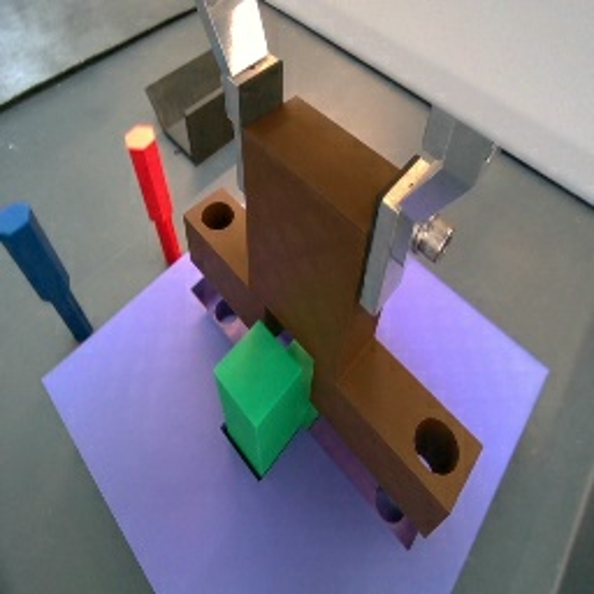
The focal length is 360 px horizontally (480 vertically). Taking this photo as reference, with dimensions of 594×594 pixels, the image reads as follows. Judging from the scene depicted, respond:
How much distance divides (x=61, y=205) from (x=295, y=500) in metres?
0.336

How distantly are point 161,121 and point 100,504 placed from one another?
1.025 ft

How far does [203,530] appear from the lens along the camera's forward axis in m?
0.188

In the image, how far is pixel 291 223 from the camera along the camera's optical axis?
145 millimetres

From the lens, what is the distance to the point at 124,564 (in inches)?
8.97

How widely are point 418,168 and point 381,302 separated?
0.038 m

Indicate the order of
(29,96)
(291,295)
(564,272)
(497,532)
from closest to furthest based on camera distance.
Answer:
(291,295) → (497,532) → (564,272) → (29,96)

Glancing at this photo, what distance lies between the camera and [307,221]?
0.136 metres

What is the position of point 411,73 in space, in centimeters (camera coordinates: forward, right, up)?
(7.1, 2.4, 3.4)

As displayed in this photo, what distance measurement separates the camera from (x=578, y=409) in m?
0.279

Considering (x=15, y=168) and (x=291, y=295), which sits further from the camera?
(x=15, y=168)

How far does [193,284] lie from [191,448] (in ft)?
0.299

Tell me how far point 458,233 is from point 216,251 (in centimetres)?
26.0

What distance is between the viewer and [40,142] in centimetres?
41.9

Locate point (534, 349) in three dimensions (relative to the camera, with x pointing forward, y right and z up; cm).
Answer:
(30.2, 20.6, -3.1)

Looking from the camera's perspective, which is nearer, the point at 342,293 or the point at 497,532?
the point at 342,293

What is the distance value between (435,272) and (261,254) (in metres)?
0.223

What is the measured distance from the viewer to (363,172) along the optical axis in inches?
5.22

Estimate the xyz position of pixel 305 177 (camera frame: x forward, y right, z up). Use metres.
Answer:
(0.129, 0.005, 0.033)

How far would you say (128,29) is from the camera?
20.16 inches

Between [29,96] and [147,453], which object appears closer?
[147,453]

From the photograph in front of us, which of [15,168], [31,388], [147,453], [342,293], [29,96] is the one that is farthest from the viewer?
[29,96]

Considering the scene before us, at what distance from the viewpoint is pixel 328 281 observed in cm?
14.2
